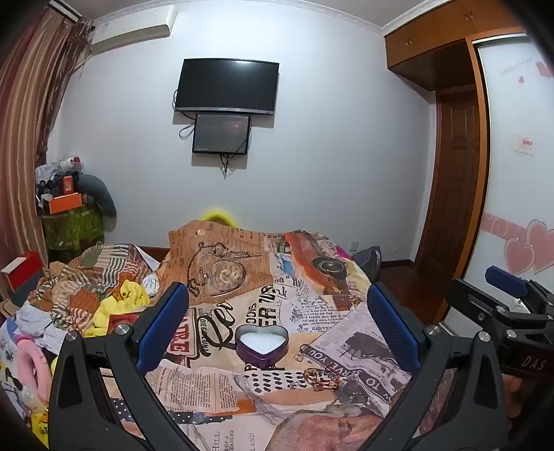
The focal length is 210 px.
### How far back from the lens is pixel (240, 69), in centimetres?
124.5 cm.

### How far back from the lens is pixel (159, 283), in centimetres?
66.2 cm.

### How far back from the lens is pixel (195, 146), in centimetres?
134.5 cm.

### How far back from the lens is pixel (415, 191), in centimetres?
187.8 cm.

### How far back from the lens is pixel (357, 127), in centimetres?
159.1 cm.

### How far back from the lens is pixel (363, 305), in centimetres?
51.4 cm.

